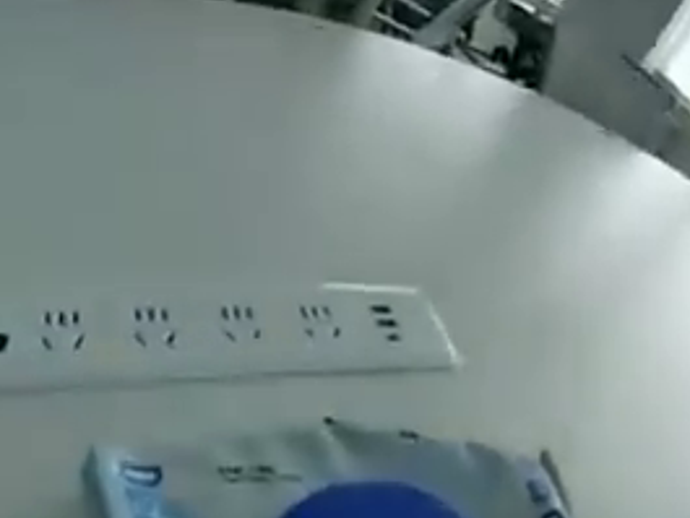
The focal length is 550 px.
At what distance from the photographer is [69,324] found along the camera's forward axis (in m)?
0.221

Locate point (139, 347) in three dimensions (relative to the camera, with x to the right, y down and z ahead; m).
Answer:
(-0.088, 0.036, 0.225)

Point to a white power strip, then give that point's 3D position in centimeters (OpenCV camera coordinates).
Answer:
(154, 334), at (-8.3, 3.1, 23.2)

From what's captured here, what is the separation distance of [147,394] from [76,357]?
35mm

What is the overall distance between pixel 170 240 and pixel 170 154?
0.082m

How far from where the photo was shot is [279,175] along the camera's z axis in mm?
351

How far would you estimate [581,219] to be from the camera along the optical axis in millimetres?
477

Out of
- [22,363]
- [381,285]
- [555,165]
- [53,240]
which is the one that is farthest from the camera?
[555,165]

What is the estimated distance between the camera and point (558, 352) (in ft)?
1.061

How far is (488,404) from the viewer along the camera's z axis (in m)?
0.270

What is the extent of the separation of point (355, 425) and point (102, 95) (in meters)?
0.303

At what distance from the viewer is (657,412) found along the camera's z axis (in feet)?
1.070

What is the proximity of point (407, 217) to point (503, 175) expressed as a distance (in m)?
0.151

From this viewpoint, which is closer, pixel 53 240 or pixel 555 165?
pixel 53 240

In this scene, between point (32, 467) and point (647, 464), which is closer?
point (32, 467)

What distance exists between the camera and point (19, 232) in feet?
0.823

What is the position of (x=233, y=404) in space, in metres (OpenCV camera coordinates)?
(-0.047, 0.060, 0.221)

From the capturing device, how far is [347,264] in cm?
30.9
